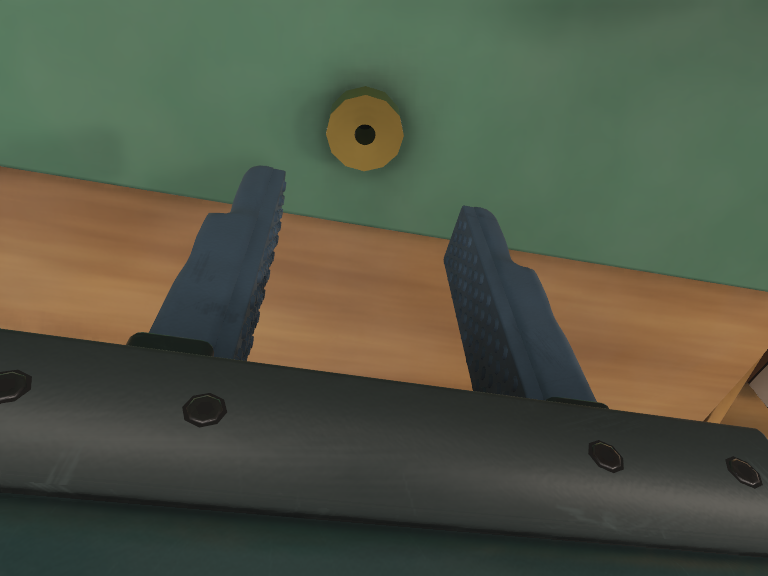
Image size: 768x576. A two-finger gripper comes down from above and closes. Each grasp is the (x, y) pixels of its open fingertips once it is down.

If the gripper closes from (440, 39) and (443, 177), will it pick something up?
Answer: No

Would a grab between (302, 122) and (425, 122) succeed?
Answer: Yes

